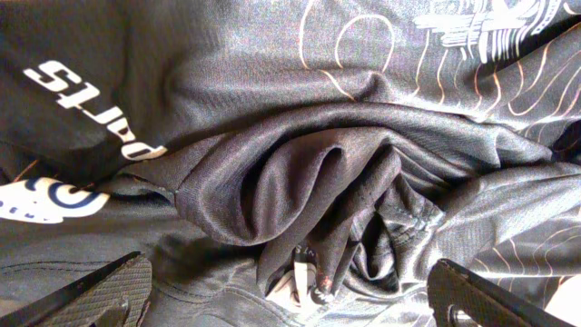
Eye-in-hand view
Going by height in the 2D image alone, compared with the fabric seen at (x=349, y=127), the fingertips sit lower.
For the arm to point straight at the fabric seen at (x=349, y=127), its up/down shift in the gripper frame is 3.8 cm up.
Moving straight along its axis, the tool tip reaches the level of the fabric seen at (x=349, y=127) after 2.8 cm.
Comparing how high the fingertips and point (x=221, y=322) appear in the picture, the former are higher.
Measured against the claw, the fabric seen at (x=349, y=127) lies right.
